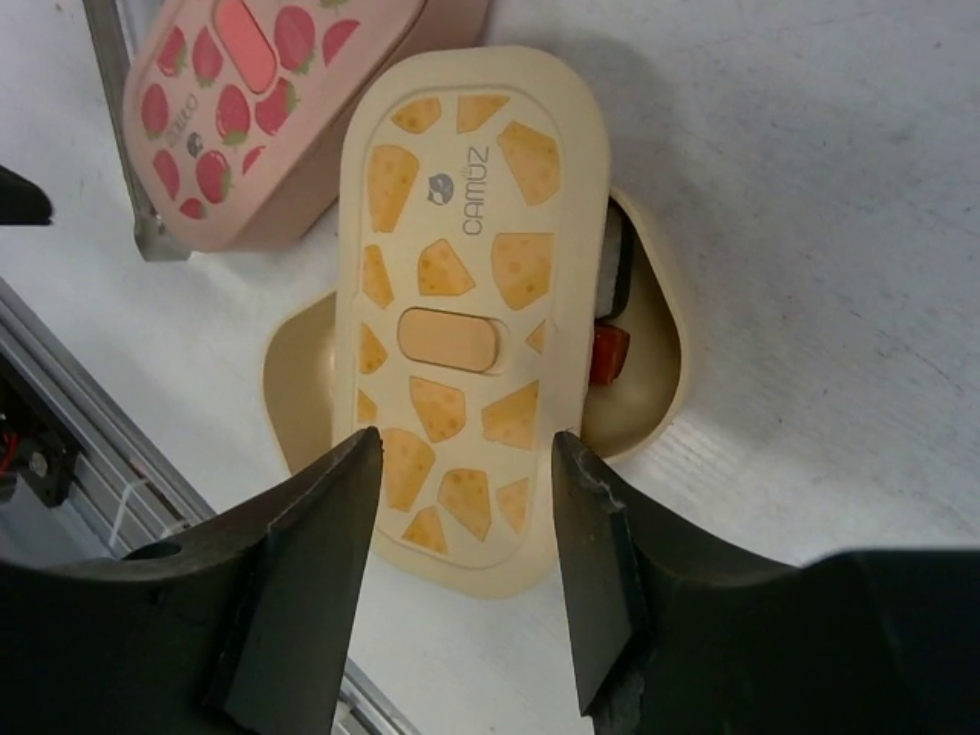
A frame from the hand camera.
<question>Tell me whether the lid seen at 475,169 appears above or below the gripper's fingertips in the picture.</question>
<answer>Above</answer>
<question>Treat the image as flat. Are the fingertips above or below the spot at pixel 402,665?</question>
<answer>Above</answer>
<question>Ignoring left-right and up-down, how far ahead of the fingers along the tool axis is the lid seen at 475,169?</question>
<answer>About 94 millimetres</answer>
